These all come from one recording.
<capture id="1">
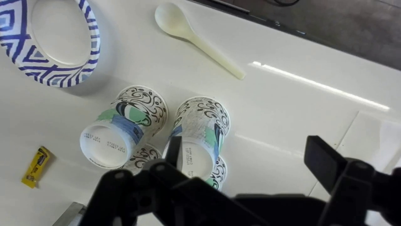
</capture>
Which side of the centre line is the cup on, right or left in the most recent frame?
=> left
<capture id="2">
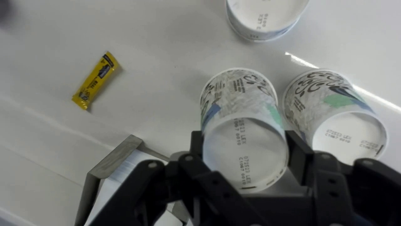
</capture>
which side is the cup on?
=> right
